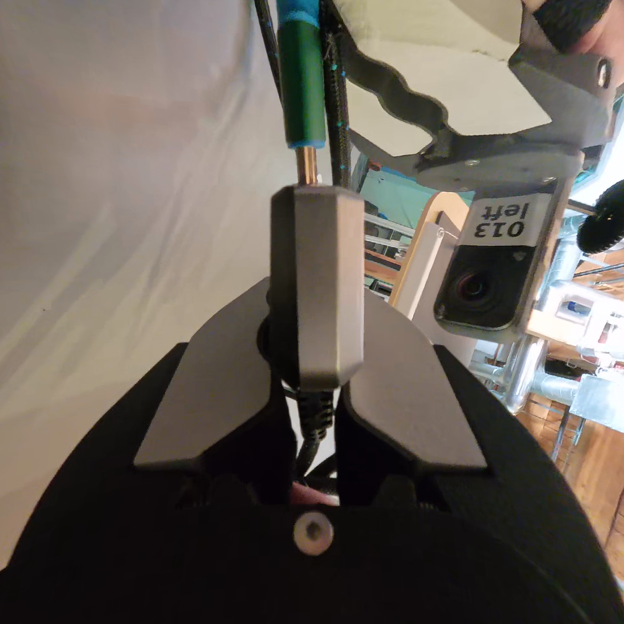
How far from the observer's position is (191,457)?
0.06 meters

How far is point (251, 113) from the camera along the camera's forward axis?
0.664ft

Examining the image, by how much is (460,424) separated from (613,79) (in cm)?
11.9

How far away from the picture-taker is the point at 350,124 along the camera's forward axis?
0.13 metres

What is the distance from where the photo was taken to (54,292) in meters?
0.12

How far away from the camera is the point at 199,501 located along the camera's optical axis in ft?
0.21

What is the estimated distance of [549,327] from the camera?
273.9 cm

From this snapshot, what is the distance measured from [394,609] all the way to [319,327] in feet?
0.13

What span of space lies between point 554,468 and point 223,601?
6.2cm

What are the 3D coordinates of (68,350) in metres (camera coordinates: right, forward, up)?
(-0.097, 0.130, -0.015)

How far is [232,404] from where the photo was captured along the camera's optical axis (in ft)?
0.24

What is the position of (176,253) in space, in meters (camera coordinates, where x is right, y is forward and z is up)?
(-0.075, 0.179, 0.033)

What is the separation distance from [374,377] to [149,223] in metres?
0.13

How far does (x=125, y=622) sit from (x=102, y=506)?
20mm

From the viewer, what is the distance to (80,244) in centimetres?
11.8

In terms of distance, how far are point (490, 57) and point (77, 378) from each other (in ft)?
0.60

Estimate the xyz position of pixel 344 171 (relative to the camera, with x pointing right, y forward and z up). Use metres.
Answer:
(0.009, 0.095, 0.042)

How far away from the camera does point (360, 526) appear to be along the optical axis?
0.05 m
